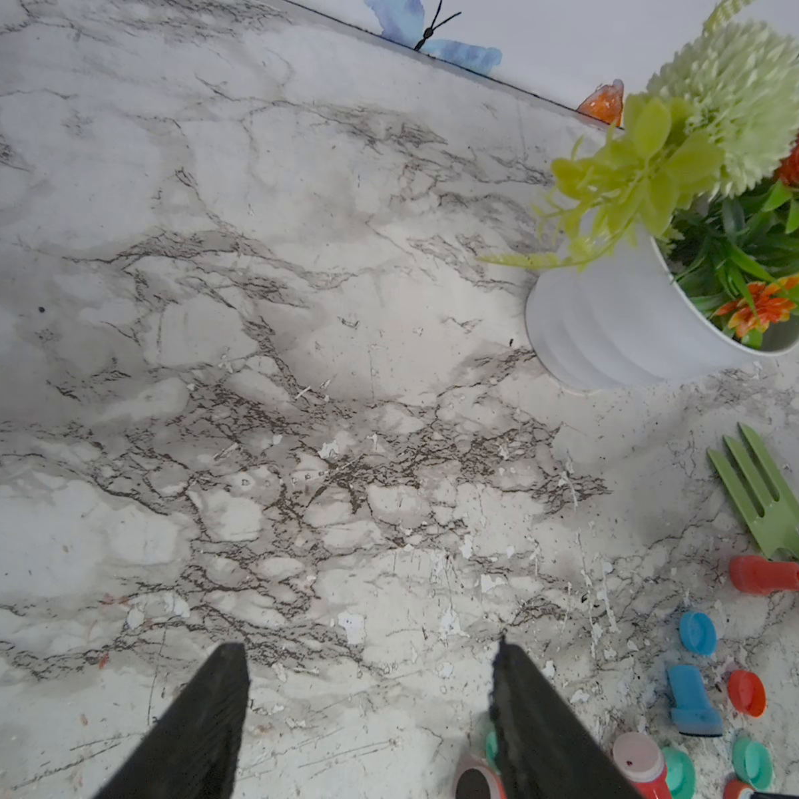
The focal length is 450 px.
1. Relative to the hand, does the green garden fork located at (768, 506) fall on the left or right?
Easy: right.
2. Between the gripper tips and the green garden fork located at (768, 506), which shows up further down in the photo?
In the photo, the gripper tips appear further down.
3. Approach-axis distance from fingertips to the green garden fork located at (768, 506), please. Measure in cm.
23.2 centimetres from the fingertips.
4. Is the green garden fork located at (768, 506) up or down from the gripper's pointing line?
The gripper should go down.
